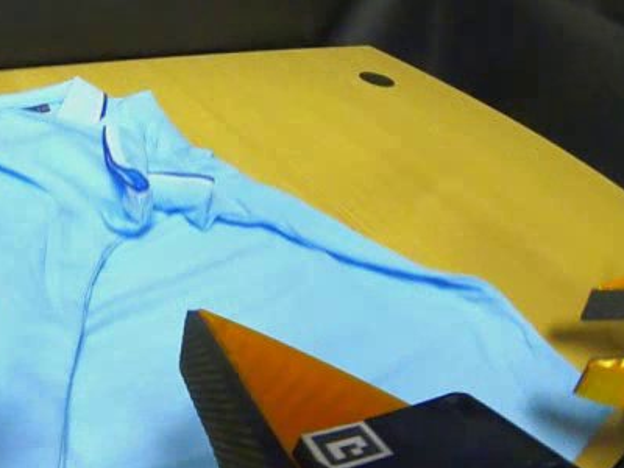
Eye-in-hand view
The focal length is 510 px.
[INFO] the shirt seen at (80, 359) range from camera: 8.9 inches
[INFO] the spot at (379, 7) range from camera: 30.3 inches
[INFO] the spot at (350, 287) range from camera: 12.8 inches
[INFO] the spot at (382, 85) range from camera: 25.7 inches
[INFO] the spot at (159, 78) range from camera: 20.2 inches
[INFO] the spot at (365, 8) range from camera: 29.6 inches
